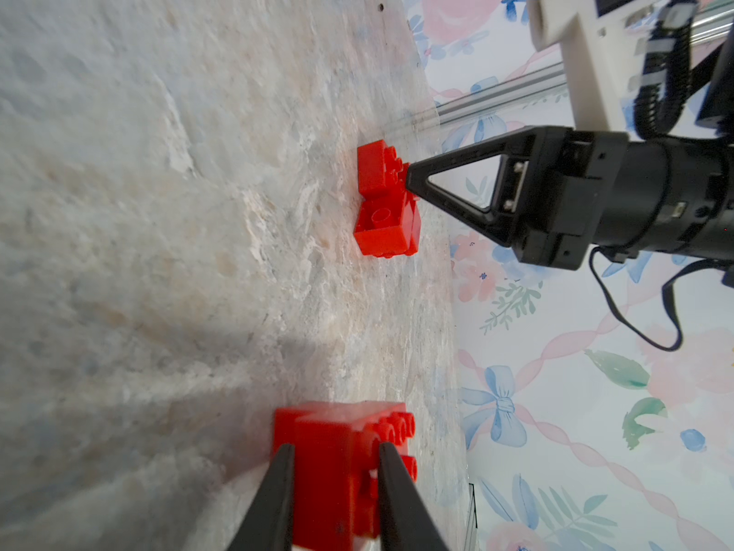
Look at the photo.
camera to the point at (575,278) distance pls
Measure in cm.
61.0 centimetres

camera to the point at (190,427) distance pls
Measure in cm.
8.0 centimetres

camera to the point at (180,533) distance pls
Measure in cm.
7.5 centimetres

